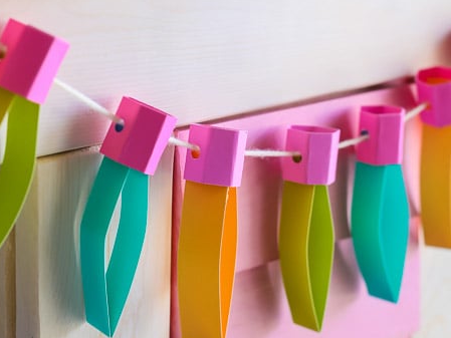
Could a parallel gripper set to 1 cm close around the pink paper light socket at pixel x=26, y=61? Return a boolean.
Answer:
False
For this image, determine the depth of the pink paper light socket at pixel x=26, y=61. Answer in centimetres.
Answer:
56.4
